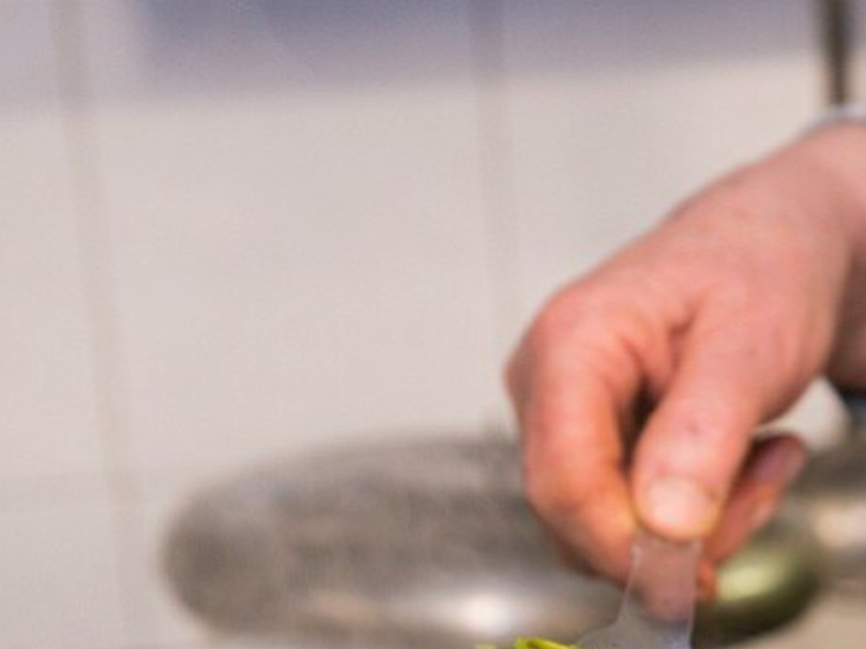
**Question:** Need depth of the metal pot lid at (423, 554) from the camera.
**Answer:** about 1007 mm

